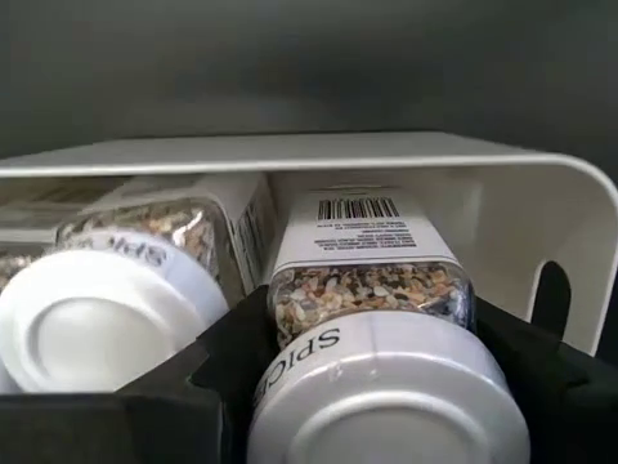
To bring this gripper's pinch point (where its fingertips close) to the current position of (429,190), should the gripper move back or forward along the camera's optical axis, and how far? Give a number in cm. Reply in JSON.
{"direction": "forward", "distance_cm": 8.1}

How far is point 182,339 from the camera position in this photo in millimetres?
97

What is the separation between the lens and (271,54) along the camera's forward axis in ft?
0.571

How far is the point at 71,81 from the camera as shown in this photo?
0.580 feet

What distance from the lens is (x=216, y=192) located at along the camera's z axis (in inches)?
4.81

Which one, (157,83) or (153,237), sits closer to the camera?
(153,237)

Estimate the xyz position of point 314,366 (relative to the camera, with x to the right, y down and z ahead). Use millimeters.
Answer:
(1, 20, 63)

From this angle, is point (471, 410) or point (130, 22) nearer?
point (471, 410)

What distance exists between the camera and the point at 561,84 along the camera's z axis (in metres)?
0.181

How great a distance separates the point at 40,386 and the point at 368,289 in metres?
0.081

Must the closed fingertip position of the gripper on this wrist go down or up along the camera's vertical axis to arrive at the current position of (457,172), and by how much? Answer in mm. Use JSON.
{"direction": "up", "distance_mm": 47}

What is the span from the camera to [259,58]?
175mm

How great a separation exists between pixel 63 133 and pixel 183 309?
0.133 meters

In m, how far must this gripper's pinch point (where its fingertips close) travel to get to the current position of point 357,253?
0.024

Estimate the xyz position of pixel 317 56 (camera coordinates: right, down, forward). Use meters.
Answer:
(0.004, -0.073, 0.175)

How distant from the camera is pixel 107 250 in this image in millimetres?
95

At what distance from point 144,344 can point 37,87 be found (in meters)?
0.139

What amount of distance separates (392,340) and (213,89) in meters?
0.149

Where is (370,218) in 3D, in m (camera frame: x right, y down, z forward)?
(0.016, -0.004, 0.111)

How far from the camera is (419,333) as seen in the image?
66mm

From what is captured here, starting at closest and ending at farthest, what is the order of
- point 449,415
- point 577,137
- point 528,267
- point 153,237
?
point 449,415 → point 153,237 → point 528,267 → point 577,137

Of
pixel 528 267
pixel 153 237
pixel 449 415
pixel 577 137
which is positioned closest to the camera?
pixel 449 415

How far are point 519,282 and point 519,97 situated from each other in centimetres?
8.2

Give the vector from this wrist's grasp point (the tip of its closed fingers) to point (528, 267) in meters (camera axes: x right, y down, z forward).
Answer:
(0.073, -0.005, 0.055)

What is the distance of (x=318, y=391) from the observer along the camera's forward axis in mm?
62

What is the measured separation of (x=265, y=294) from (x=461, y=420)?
0.052 meters

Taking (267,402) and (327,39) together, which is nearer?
(267,402)
